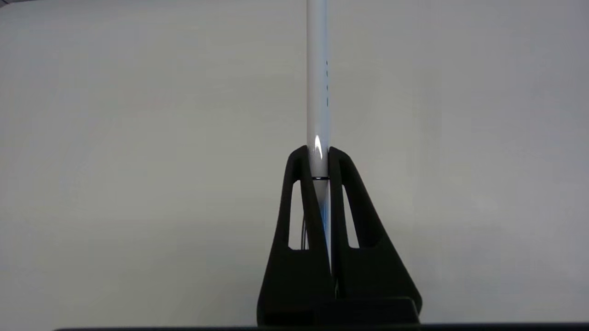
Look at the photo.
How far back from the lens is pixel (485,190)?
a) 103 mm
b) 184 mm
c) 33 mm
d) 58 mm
b
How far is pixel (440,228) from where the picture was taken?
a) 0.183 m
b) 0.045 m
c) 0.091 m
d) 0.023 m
a
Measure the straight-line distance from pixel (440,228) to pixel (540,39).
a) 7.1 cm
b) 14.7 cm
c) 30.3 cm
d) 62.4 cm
b
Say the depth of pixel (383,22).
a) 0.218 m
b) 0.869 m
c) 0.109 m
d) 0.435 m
a
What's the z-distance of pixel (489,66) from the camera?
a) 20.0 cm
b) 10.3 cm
a
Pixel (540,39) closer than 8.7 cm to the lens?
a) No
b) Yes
a
